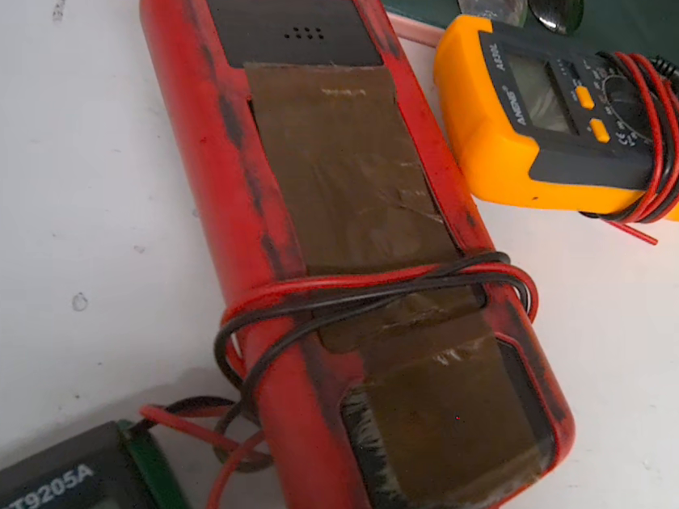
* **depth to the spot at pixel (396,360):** 14.8 cm
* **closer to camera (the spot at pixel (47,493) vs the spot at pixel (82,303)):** The spot at pixel (47,493)
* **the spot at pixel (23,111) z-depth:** 21.2 cm
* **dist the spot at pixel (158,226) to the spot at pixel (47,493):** 8.7 cm
